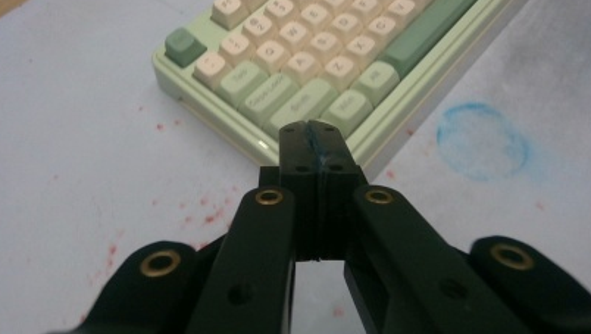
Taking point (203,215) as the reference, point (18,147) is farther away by 4.0 centimeters.
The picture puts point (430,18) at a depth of 18.3 centimeters.
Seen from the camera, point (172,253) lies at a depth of 6.3 centimeters.
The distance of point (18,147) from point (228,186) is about 15.7 centimeters.
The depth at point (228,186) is 17.9 centimeters.
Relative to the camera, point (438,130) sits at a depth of 18.0 centimeters.
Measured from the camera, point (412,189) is 16.6 centimeters away.
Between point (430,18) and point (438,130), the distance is 6.5 centimeters.
